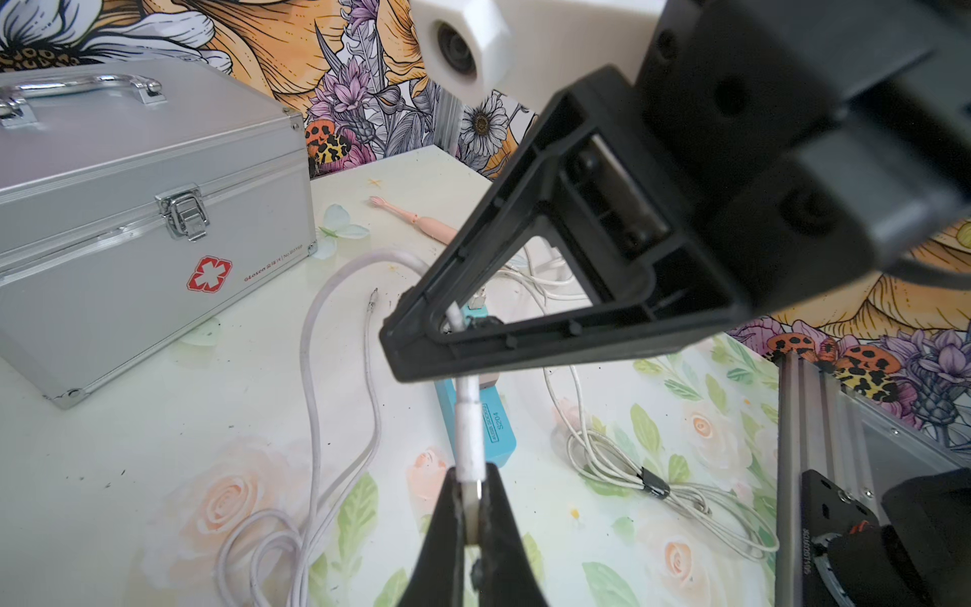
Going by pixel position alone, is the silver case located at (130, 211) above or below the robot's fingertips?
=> The silver case located at (130, 211) appears above the robot's fingertips in the camera image.
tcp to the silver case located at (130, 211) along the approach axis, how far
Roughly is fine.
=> Something like 18 centimetres.
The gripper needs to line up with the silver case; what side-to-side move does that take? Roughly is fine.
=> Something like 24 centimetres to the left.
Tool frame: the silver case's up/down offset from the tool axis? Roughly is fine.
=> Jog 3 centimetres up.
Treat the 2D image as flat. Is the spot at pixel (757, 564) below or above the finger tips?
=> In the 2D image, the spot at pixel (757, 564) is below the finger tips.
